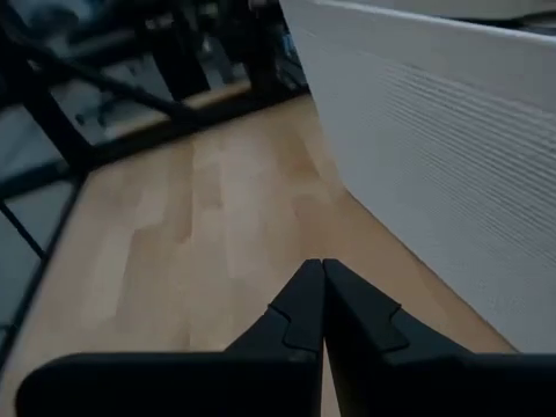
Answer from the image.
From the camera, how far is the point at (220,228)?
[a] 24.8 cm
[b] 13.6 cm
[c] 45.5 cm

c

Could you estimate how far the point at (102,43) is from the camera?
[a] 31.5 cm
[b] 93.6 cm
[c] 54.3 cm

b

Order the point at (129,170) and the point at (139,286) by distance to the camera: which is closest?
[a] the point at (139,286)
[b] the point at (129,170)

a

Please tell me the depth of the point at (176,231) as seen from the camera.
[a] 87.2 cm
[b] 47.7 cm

b

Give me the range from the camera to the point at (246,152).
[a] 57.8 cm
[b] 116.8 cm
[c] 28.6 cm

a

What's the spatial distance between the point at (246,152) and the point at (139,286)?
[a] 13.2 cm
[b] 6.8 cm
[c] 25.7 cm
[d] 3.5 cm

c

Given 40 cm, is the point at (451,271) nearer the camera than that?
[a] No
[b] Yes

b

